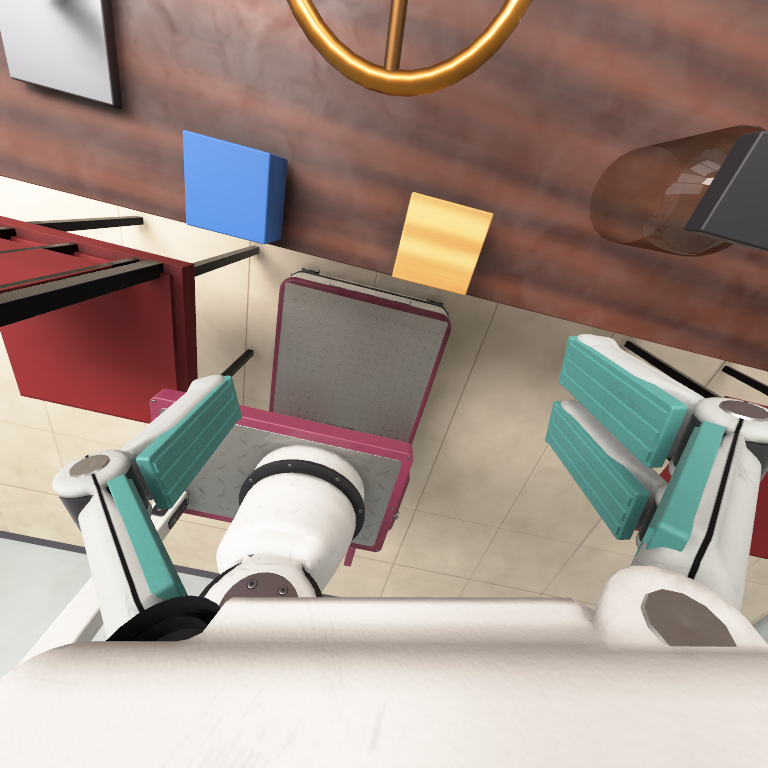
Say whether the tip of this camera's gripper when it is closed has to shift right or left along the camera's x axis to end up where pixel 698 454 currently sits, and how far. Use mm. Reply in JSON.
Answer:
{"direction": "right", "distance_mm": 53}

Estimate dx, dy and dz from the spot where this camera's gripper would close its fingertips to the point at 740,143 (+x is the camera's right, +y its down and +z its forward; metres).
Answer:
(0.255, -0.178, 0.119)

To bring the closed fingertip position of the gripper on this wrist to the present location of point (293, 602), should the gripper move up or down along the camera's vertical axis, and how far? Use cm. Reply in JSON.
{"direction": "down", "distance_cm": 2.3}

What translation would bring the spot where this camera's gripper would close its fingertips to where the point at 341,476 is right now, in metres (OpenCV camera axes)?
(-0.057, 0.111, 0.296)

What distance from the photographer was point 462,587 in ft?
6.68

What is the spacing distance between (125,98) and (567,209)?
52.2cm

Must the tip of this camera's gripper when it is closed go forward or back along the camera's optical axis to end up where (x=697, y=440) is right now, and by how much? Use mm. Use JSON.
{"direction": "back", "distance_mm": 65}

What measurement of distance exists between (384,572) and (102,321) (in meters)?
1.86

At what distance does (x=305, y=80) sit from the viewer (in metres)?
0.37

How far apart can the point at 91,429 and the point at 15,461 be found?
54.5 cm

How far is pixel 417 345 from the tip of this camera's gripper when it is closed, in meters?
0.96

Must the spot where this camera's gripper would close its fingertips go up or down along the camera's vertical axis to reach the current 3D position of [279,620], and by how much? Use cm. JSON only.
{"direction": "down", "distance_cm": 2.4}

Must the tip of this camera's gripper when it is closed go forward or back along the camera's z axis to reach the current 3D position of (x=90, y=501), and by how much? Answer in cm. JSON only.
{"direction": "back", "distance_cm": 5.3}

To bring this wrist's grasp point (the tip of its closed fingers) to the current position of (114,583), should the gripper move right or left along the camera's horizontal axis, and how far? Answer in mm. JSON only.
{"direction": "left", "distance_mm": 51}

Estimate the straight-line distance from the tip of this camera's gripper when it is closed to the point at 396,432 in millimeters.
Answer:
1125

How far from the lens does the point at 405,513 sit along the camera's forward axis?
177.2 cm

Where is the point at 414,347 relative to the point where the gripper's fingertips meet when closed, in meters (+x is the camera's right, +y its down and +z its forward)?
(0.092, -0.119, 0.953)

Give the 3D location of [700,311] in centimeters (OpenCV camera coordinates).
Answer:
(42.3, -9.7, 45.8)

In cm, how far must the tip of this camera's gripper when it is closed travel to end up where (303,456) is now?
33.3

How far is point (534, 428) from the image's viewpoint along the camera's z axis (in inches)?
58.39
